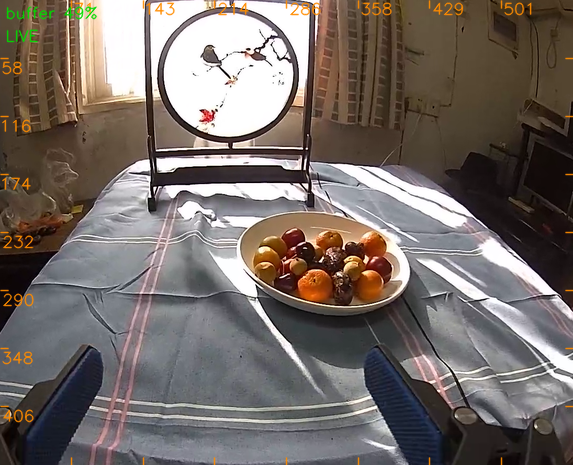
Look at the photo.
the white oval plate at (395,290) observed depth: 42cm
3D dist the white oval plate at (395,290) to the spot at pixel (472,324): 13cm
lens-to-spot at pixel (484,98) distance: 141cm
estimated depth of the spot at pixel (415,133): 146cm
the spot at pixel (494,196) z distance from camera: 125cm
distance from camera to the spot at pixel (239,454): 22cm
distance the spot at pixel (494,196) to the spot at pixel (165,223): 137cm
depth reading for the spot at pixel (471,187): 135cm
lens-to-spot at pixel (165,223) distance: 57cm
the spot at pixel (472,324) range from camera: 40cm
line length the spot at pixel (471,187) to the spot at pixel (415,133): 38cm
